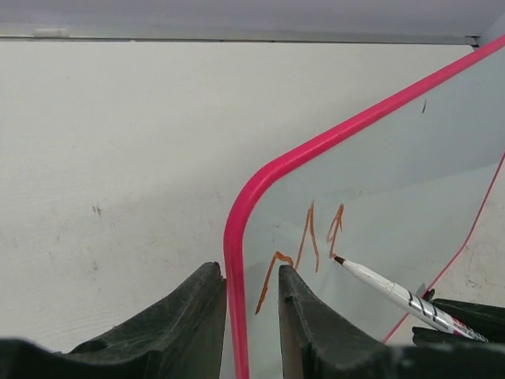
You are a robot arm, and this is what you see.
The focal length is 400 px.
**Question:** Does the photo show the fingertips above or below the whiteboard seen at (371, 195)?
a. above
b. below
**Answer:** b

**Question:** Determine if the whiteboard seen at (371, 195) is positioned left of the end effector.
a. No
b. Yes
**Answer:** a

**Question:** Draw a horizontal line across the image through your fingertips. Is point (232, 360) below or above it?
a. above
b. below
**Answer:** b

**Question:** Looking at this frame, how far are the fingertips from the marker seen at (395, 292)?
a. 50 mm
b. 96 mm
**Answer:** b

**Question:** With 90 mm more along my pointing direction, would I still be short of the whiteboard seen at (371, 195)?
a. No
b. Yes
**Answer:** a

